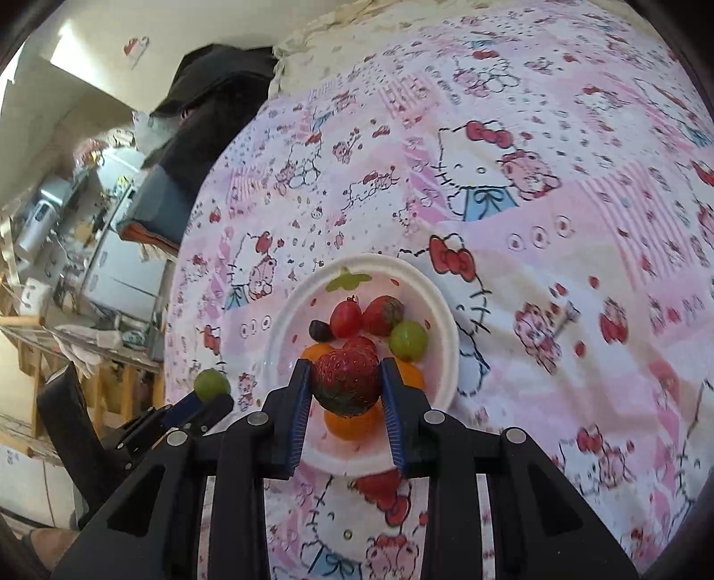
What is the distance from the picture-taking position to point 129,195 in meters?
2.04

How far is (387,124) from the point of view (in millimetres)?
323

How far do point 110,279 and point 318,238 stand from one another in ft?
8.24

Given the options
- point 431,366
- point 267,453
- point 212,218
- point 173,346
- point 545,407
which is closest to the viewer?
point 267,453

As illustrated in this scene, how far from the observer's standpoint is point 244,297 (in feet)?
1.12

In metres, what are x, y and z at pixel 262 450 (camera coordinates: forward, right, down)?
(0.068, -0.024, 0.044)

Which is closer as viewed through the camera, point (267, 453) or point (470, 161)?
point (267, 453)

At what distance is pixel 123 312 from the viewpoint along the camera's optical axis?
5.990ft

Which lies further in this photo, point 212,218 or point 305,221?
point 212,218

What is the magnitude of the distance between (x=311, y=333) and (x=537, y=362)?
19.9 cm

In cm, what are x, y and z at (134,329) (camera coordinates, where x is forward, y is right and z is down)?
(188.2, -186.0, 28.8)

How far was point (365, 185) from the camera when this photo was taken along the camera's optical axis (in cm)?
30.6

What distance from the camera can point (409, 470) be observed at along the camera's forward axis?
6.3cm

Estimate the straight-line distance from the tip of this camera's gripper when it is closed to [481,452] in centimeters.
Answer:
7.7

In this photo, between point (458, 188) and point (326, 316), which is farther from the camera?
point (326, 316)

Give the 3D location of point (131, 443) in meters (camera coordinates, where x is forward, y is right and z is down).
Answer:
(0.149, -0.175, 0.120)

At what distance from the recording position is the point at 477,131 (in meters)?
0.23

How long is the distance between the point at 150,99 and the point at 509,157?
178.9 cm

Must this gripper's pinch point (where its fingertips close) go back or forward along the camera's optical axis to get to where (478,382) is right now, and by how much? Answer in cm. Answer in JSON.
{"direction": "forward", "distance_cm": 4.5}

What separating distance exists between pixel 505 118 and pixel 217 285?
1.451 ft

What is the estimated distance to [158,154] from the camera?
54.0 centimetres

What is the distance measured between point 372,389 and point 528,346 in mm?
124

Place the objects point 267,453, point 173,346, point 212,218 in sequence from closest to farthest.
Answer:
point 267,453 < point 173,346 < point 212,218

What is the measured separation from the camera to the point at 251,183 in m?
0.45

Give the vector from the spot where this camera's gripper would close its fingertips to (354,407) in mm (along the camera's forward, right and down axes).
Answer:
(-20, 3, 10)

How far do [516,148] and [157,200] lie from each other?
635 millimetres

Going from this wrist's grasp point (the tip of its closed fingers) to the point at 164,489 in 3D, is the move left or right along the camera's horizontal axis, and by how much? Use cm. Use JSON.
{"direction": "left", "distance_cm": 4.5}
